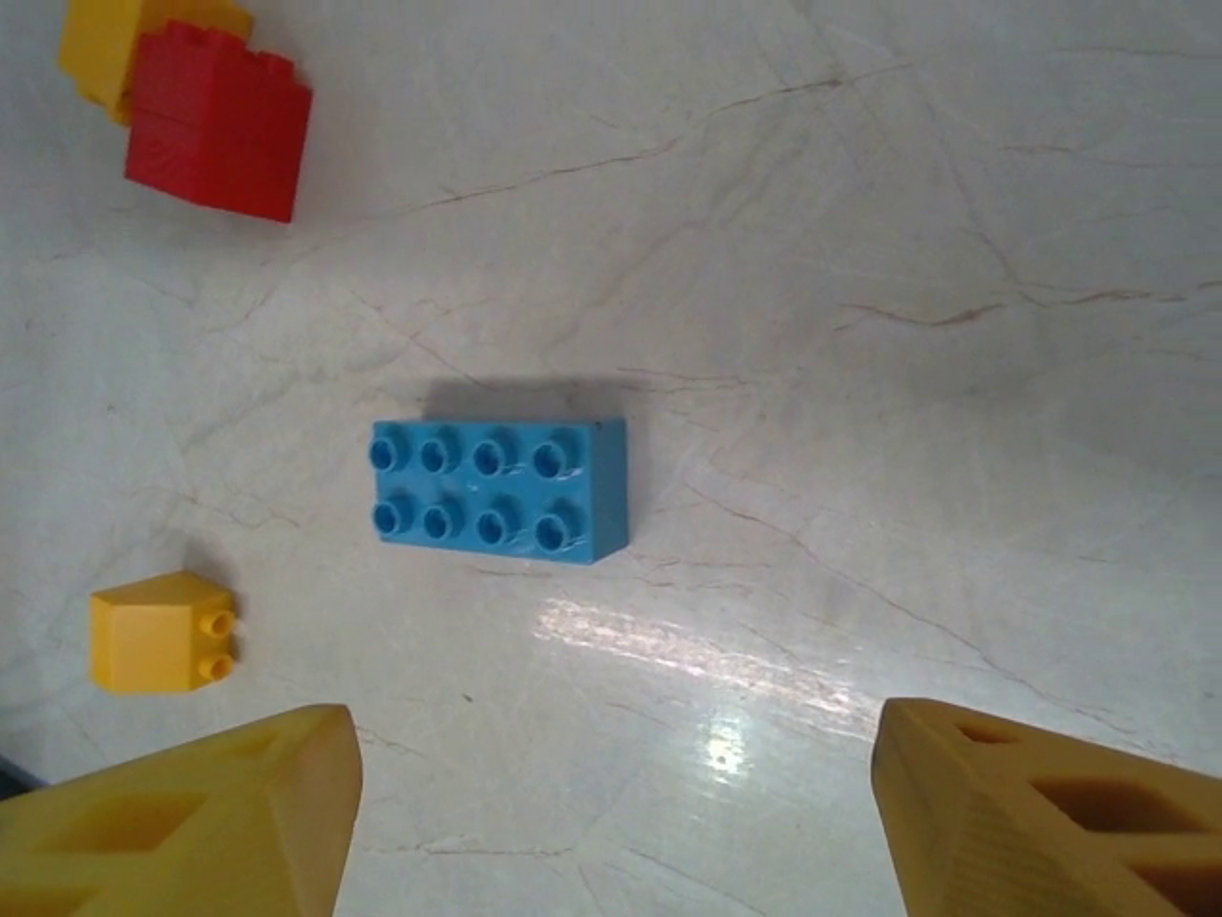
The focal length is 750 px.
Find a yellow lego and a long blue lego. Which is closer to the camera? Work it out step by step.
Yellow lego: pixel (163, 629), depth ≈ 24.1 cm
Long blue lego: pixel (531, 491), depth ≈ 17.2 cm
Depths: 17.2 < 24.1
Closer to the camera: long blue lego
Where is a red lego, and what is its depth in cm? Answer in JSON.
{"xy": [218, 109], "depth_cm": 19.2}
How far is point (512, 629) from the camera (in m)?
0.203
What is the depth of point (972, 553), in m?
0.148
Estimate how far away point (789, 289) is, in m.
0.159
